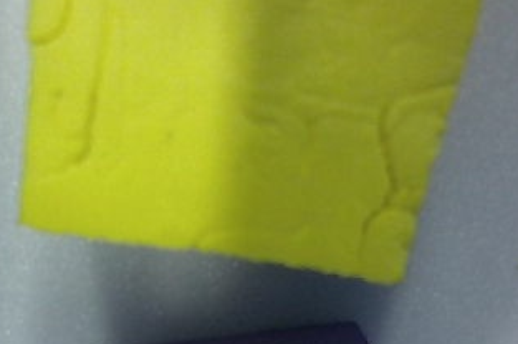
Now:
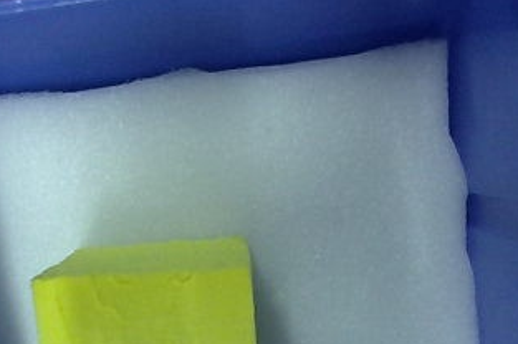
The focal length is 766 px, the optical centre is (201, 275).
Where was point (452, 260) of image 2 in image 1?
out of view
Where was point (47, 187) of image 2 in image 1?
out of view
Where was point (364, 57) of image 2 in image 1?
out of view
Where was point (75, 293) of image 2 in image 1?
out of view
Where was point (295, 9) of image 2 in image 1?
out of view
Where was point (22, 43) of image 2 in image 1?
out of view
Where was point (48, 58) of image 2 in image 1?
out of view
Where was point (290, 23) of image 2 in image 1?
out of view
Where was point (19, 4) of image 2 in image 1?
out of view
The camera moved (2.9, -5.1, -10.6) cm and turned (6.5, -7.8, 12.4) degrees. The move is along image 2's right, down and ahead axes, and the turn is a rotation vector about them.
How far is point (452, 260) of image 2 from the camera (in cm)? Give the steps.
Same point in image 1: out of view, so can't triangulate
Estimated depth ≈ 25.7 cm
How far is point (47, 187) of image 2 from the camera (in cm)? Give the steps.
Same point in image 1: out of view, so can't triangulate
Estimated depth ≈ 26.3 cm
